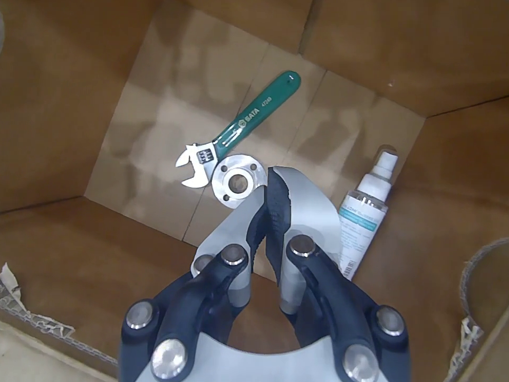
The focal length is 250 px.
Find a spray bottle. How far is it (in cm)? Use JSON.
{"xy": [363, 209], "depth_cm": 22.1}
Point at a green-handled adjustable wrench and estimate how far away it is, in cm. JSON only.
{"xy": [206, 155], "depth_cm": 25.0}
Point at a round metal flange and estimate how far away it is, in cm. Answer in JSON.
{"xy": [239, 174], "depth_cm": 25.4}
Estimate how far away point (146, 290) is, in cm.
17.9
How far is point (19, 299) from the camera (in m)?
0.122
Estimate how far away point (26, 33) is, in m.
0.140
